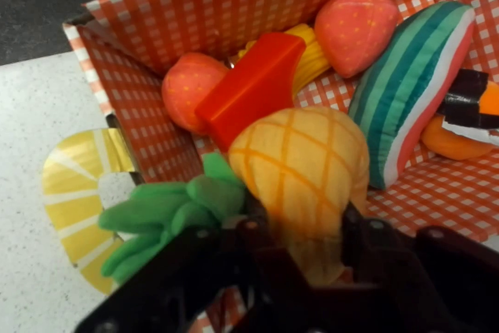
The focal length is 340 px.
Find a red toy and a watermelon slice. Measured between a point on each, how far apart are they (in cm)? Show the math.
Red toy: at (252, 85), depth ≈ 18.5 cm
Watermelon slice: at (407, 92), depth ≈ 20.9 cm
Offset across the image ≈ 9.7 cm
Depth offset = 20.9 − 18.5 = 2.4 cm
Distance = √(offset across the image² + depth offset²) = √(9.7² + 2.4²) = 10.0 cm
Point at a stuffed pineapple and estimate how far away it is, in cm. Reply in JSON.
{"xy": [300, 162], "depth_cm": 14.0}
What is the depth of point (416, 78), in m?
0.207
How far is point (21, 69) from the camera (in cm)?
24.7
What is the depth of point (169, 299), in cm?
9.5
